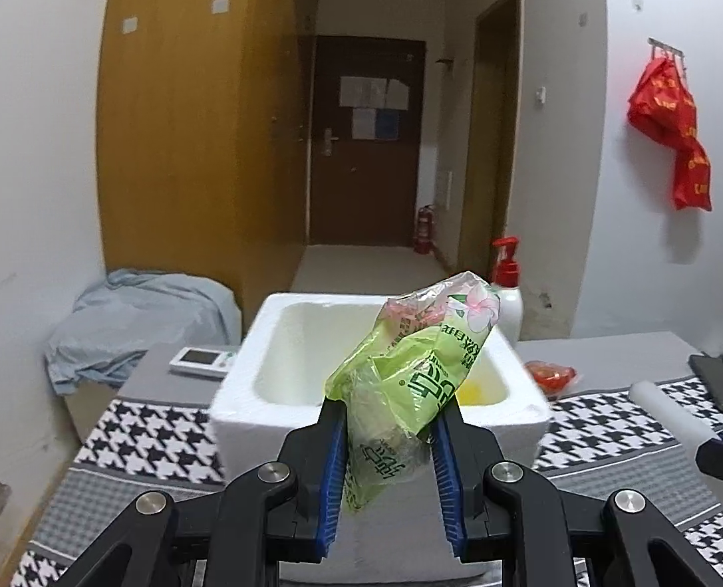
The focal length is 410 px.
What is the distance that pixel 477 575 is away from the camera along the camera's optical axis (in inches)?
9.85

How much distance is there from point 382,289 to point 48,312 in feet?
7.377

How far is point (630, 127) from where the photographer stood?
1177mm

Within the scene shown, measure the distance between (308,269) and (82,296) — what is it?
219.0 centimetres

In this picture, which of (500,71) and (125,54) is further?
(500,71)

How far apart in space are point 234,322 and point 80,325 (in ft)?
1.841

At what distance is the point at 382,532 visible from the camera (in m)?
0.218

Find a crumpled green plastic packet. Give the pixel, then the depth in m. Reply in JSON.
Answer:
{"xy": [412, 371], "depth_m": 0.103}

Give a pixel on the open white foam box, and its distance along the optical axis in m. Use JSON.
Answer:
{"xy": [385, 537], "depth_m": 0.220}

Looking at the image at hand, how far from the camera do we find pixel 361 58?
3407mm

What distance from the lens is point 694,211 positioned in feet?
4.233

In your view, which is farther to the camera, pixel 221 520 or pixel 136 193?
pixel 136 193

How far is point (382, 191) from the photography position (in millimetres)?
3885

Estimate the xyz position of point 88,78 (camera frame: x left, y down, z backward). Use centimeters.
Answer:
(100.0, -76.2, -108.3)

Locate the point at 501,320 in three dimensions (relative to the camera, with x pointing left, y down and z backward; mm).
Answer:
(-147, 29, -414)

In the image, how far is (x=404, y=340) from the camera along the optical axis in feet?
0.373

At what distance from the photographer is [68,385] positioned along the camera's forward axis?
965mm

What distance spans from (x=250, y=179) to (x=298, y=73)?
1488 millimetres

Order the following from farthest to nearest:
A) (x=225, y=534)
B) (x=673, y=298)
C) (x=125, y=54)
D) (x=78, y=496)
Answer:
(x=673, y=298) → (x=125, y=54) → (x=78, y=496) → (x=225, y=534)
